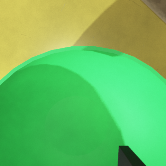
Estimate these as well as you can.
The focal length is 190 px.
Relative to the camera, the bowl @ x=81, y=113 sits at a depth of 24.6 centimetres.
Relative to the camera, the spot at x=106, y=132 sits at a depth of 25.3 centimetres.
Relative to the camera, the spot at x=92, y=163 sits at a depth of 25.4 centimetres.
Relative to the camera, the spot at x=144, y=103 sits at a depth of 21.9 centimetres.
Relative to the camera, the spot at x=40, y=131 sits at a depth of 24.2 centimetres.
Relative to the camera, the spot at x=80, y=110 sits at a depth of 24.5 centimetres.
